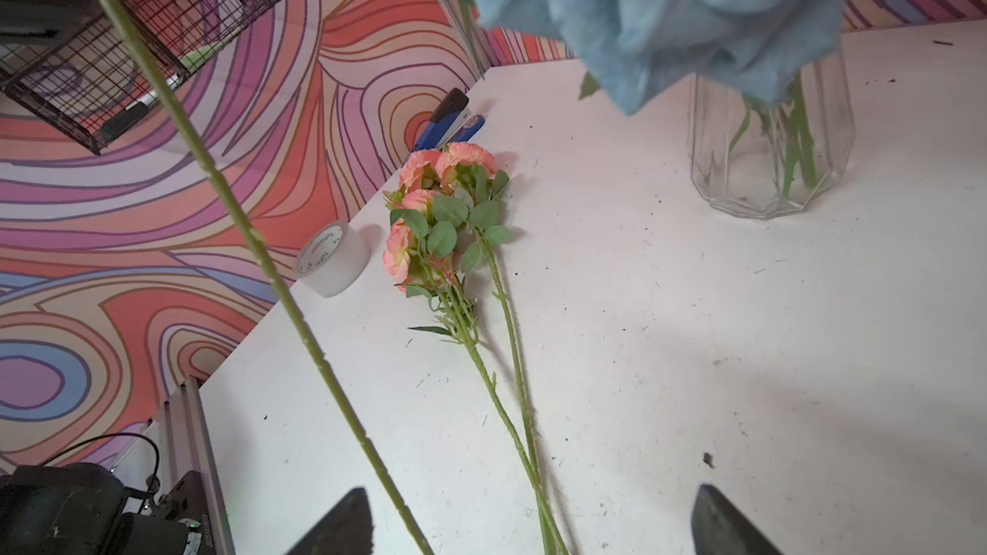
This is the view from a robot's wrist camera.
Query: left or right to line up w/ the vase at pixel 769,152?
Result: Should be right.
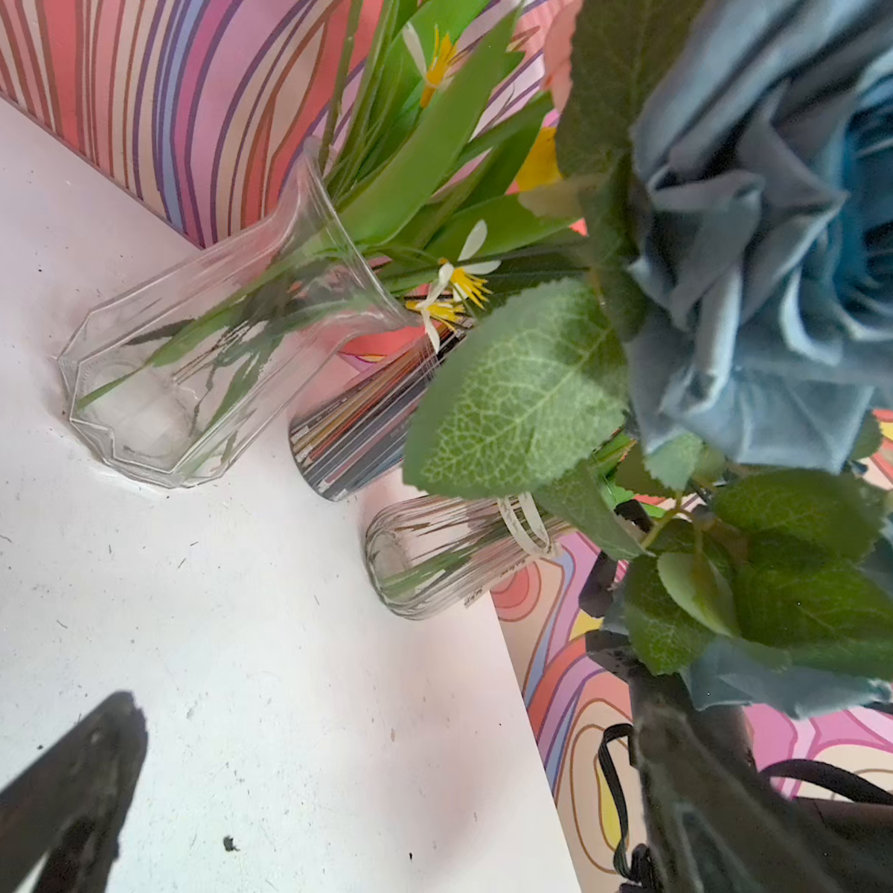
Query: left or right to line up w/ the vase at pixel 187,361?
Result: Should be left.
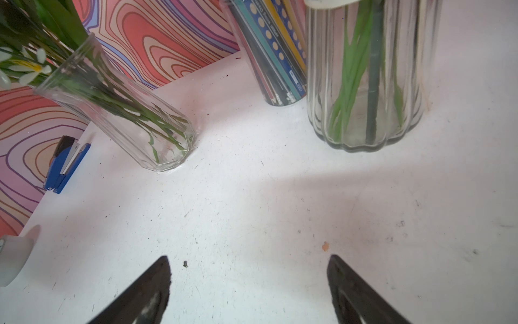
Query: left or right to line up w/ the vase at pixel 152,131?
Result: Should be left.
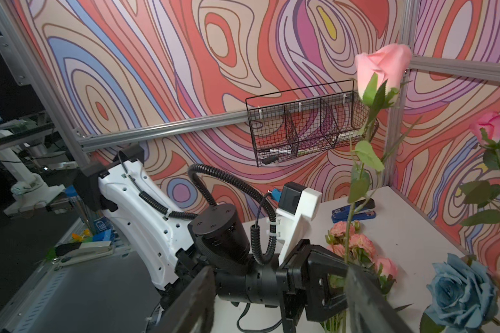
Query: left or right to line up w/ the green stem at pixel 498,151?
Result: Should be right.
